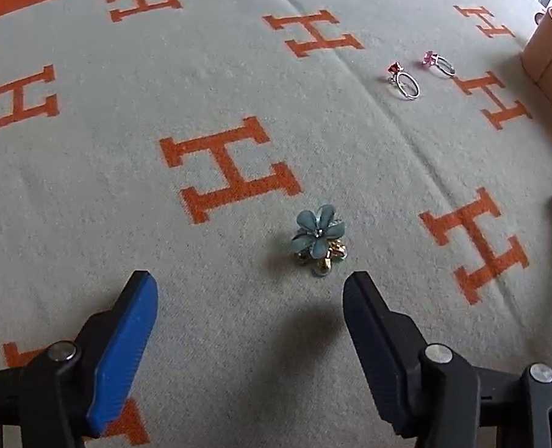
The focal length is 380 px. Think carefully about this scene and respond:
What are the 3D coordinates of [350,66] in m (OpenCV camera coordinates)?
(0.043, -0.086, 0.192)

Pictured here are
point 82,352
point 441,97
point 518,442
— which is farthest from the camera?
point 441,97

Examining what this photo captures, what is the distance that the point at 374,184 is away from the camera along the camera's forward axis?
159 millimetres

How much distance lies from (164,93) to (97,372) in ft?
0.455

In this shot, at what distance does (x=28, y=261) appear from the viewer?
0.124m

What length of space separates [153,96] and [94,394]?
5.61 inches

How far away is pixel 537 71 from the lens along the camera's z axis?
8.41 inches

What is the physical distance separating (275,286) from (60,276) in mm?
81

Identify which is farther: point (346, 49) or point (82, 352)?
point (346, 49)

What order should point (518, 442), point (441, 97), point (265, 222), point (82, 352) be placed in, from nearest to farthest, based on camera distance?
point (518, 442) → point (82, 352) → point (265, 222) → point (441, 97)

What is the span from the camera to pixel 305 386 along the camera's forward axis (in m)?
0.119

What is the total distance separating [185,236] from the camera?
13.8 centimetres

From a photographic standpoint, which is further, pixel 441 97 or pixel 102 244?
pixel 441 97

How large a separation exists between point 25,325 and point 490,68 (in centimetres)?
30.1

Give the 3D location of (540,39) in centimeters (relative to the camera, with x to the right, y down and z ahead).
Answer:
(20.1, -12.7, 20.1)

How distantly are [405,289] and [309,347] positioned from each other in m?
0.044

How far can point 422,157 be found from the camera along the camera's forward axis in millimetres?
169

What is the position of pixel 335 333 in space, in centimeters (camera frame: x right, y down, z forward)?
(2.1, 3.9, 12.9)

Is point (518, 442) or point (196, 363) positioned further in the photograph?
point (196, 363)

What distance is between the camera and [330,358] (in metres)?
0.125

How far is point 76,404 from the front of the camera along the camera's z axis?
6.2 cm

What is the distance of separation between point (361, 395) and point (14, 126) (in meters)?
0.195

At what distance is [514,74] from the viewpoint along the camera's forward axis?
0.219 m
